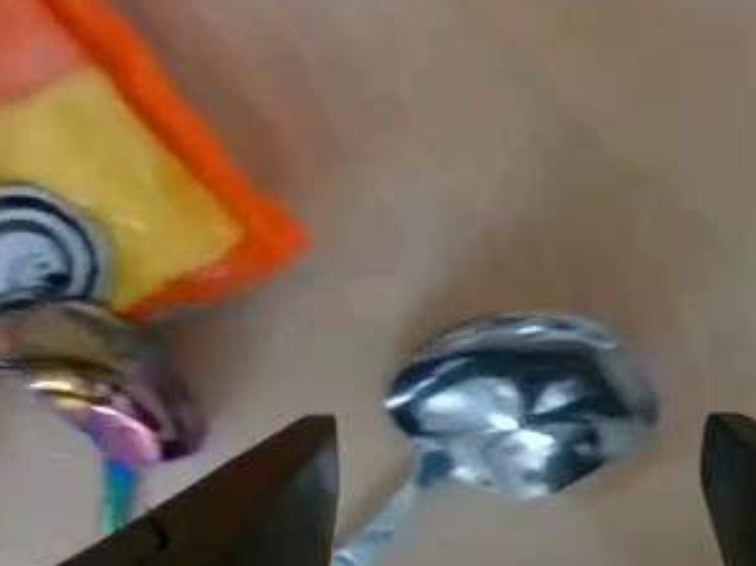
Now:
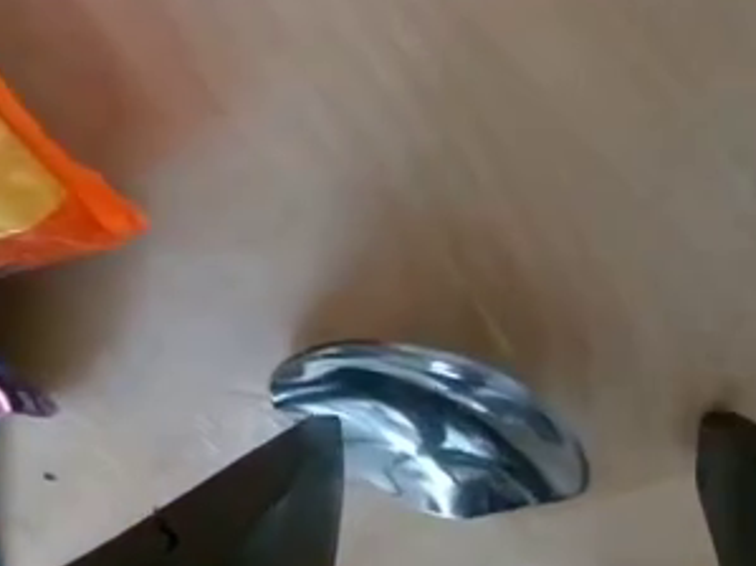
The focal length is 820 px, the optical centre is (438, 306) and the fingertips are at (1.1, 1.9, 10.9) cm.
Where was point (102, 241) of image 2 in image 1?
[272, 264]
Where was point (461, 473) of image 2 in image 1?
[554, 440]
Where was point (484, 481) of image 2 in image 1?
[570, 446]
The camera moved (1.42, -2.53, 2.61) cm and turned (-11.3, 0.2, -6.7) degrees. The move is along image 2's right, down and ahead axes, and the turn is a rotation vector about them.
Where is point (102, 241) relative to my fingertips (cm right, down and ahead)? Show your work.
Match in image 1: (272, 264)
Lens distortion: small
Corrected for the turn = (272, 264) rotated by (11.3, -0.2, 6.7) degrees = (279, 78)
Parallax in x = 279 − 102 = 177 px
Pixels from centre = 279 − 438 = -159 px
Depth = (focal length × move right − pixels from centre × move ahead) / parallax = (820 × 1.42 − (-159) × 2.61) / 177 = (1164.4 − (-414.99)) / 177 = 1579.39 / 177 = 8.9 cm
Right of the camera = (x − centre x) × depth / focal length = (102 − 438) × 8.9 / 820 = -3.6 cm
Down from the camera = (y − centre y) × depth / focal length = (241 − 306) × 8.9 / 820 = -0.7 cm
Offset = (right, down, depth) − fingertips = (-3.6, -0.7, 8.9) − (1.1, 1.9, 10.9) = (-4.7, -2.6, -2.0) cm
If I closed now, would that point be between the fingertips? no
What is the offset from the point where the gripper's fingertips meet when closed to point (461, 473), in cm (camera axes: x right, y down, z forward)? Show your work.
Match in image 1: (554, 440)
Lens distortion: small
Corrected for the turn = (554, 440) rotated by (11.3, -0.2, 6.7) degrees = (543, 290)
Parallax in y = 290 − 473 = -183 px
Pixels from centre = 290 − 306 = -16 px
Depth = (focal length × move down − pixels from centre × move ahead) / parallax = (820 × (-2.53) − (-16) × 2.61) / (-183) = (-2074.6 − (-41.76)) / (-183) = -2032.84 / (-183) = 11.1 cm
Right of the camera = (x − centre x) × depth / focal length = (461 − 438) × 11.1 / 820 = 0.3 cm
Down from the camera = (y − centre y) × depth / focal length = (473 − 306) × 11.1 / 820 = 2.3 cm
Offset = (right, down, depth) − fingertips = (0.3, 2.3, 11.1) − (1.1, 1.9, 10.9) = (-0.8, 0.4, 0.2) cm
If I closed now, would that point be between the fingertips? yes
